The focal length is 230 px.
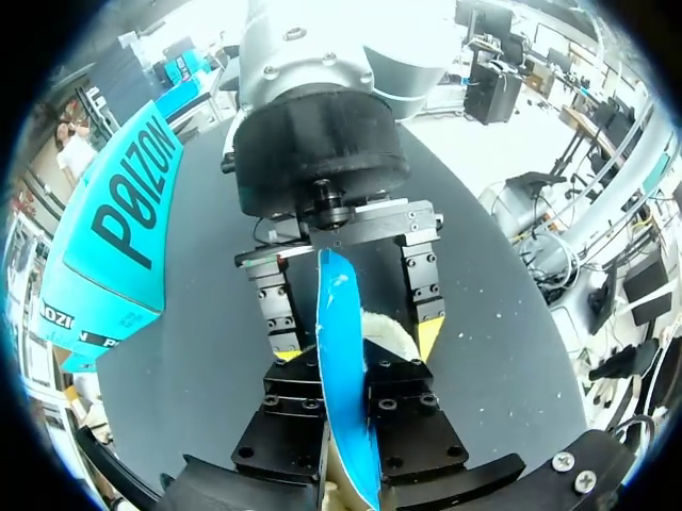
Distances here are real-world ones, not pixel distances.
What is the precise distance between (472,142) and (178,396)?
6.596ft

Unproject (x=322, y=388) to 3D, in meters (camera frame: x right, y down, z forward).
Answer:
(-0.009, 0.045, 0.070)

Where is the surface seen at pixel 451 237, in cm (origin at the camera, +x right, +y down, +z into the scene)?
(10.5, -2.3, 20.9)

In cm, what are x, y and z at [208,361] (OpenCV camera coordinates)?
(-13.3, 9.6, 17.1)

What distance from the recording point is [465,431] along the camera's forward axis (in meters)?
0.130

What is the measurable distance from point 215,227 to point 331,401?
0.243 m

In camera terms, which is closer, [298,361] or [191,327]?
[298,361]

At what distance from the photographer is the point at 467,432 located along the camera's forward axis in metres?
0.129

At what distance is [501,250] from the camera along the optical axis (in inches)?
7.85

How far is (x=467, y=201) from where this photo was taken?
0.228 m

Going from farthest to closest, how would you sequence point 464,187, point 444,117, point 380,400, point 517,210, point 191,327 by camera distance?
point 444,117, point 517,210, point 464,187, point 191,327, point 380,400

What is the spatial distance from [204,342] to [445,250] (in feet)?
0.833

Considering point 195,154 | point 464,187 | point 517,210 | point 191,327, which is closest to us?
point 191,327

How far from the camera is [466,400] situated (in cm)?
14.3

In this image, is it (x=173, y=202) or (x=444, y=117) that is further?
(x=444, y=117)

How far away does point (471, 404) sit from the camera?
14.0 cm

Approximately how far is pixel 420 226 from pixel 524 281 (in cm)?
15.8

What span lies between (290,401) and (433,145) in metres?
1.685

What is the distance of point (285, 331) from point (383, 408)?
0.291 feet

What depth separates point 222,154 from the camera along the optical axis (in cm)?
30.0

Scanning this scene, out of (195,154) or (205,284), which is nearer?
(205,284)

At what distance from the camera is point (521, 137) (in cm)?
145.4

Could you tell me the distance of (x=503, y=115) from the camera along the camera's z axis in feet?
4.402
